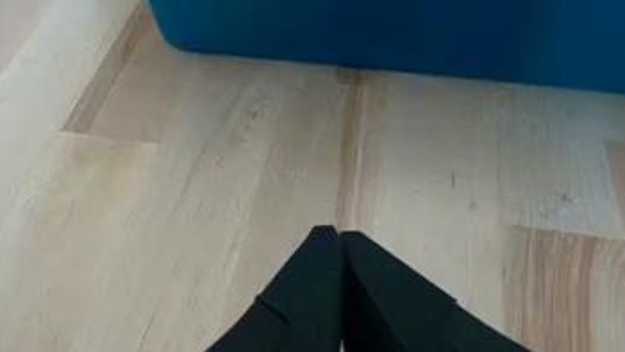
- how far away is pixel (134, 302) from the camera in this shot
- 18.8 cm
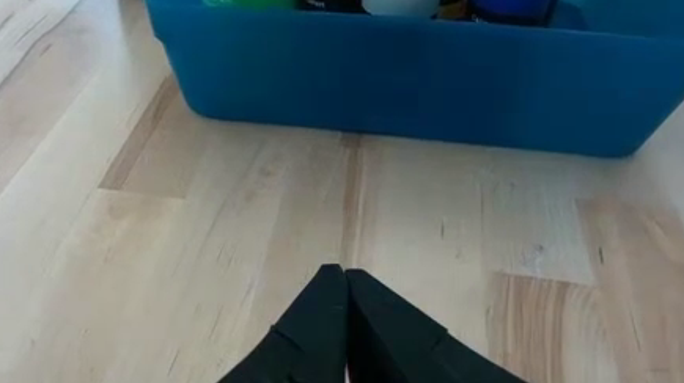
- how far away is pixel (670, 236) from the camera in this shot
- 23.0 cm
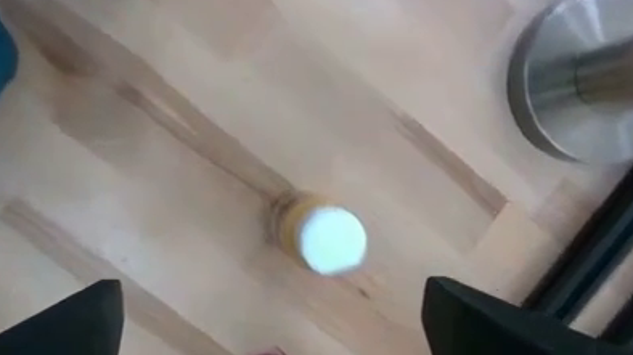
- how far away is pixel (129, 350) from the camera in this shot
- 29.1 cm
